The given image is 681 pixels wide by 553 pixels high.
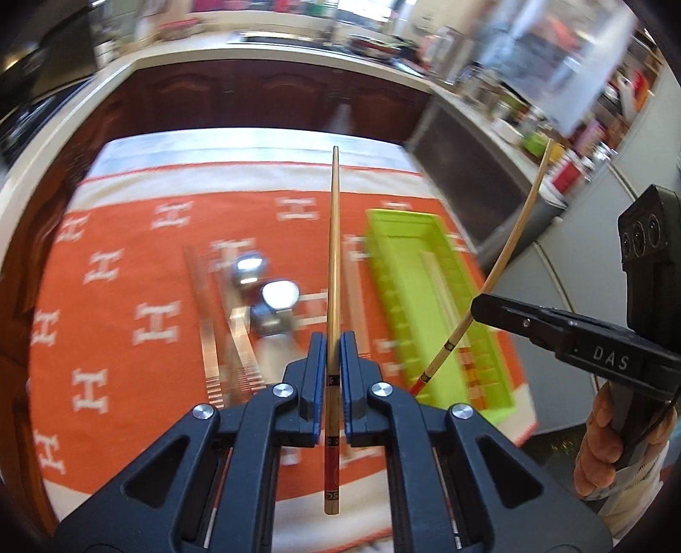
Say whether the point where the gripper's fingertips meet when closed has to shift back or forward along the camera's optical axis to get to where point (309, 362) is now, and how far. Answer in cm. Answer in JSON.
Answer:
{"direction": "back", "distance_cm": 3.4}

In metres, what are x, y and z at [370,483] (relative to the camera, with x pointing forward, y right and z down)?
(0.191, 0.036, 0.212)

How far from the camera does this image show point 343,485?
0.185 meters

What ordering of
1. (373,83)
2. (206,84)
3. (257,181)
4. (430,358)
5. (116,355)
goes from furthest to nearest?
(373,83) → (206,84) → (257,181) → (430,358) → (116,355)

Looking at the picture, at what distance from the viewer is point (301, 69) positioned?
2.200 ft

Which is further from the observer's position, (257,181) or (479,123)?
(479,123)

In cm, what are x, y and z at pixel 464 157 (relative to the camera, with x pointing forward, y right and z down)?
(77.0, 45.3, -38.3)

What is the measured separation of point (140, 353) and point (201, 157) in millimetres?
322

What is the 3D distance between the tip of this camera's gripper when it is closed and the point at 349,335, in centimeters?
1.8

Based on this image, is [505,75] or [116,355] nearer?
[116,355]

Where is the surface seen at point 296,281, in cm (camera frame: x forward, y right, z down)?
(29.6, -4.2, 1.5)

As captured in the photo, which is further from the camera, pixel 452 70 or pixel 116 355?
pixel 452 70

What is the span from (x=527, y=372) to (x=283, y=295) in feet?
2.510

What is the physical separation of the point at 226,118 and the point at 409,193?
689mm

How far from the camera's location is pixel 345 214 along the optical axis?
0.379 meters

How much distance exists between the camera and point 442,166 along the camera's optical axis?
875 mm

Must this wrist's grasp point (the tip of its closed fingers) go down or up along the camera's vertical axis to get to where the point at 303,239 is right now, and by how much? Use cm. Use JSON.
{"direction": "up", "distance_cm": 7.1}

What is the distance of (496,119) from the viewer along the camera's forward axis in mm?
677

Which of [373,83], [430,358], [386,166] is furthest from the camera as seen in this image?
[373,83]

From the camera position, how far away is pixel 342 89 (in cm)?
77.3

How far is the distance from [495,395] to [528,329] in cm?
22.2

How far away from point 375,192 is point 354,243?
13.3 cm

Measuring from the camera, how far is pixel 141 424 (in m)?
0.161

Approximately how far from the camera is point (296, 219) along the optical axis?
34.7 centimetres

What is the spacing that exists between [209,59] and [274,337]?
2.679 feet

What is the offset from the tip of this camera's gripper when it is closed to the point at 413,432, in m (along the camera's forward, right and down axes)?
(-0.071, 0.022, 0.011)

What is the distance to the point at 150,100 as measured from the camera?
1.823 feet
